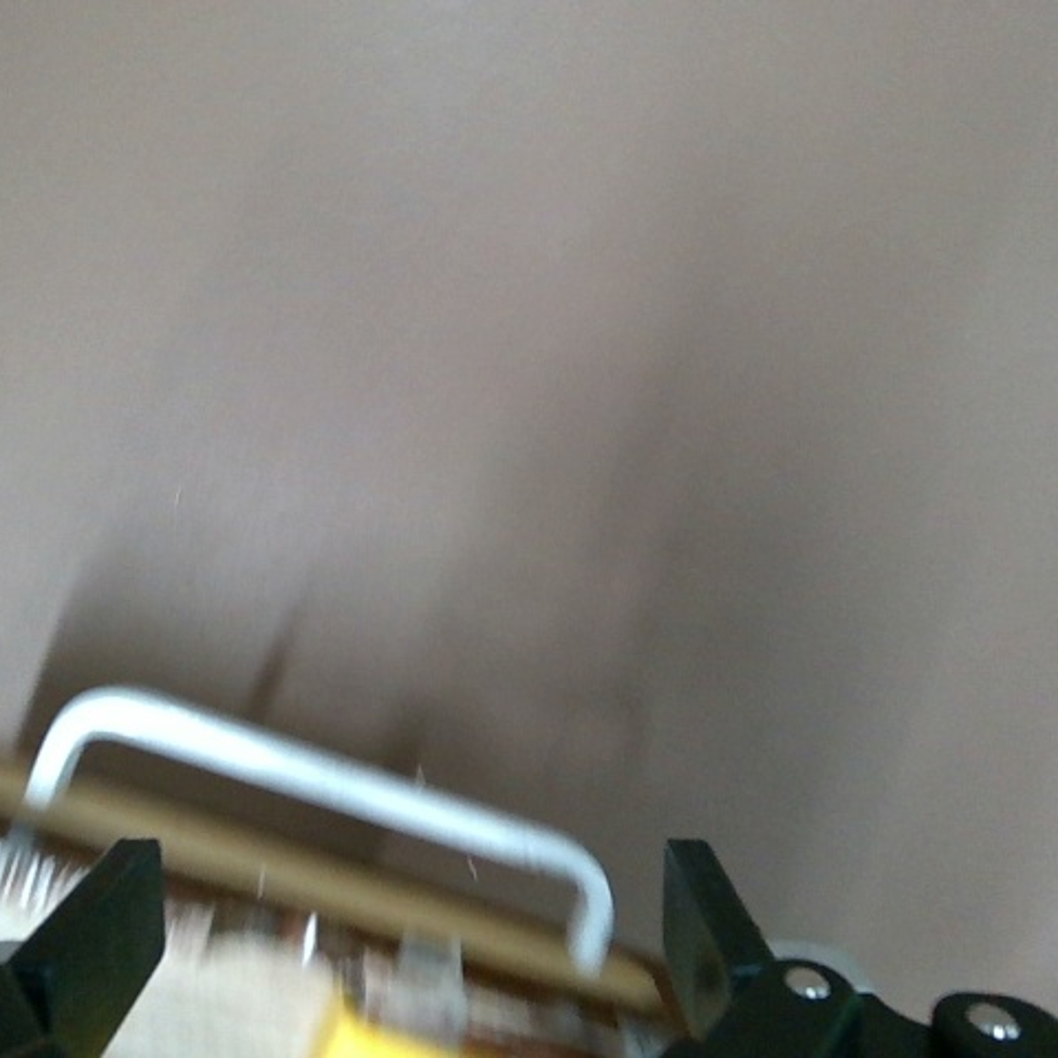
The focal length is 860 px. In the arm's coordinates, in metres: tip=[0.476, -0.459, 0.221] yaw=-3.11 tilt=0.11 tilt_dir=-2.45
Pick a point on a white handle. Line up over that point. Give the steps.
White handle: at (148, 721)
Spot straight below the gripper: (403, 664)
Error right in the picture: about -0.099 m
Error up in the picture: about -0.010 m
Picture right, in the arm's axes = (cos(yaw), sin(yaw)) = (cos(-3.11), sin(-3.11)) = (-1.000, -0.032)
Picture up, in the arm's axes = (-sin(yaw), cos(yaw)) = (0.032, -1.000)
Move = error right * picture right + error up * picture up = -0.099 * (-1.000, -0.032) + (-0.010) * (0.032, -1.000) = (0.099, 0.013) m
New position = tip + move = (0.476, -0.459) + (0.099, 0.013) = (0.575, -0.446) m
Length of the move = sqrt(0.099^2 + 0.013^2) = 0.100 m
Lined up already (within 0.02 m)? 0.100 >= 0.02, so no
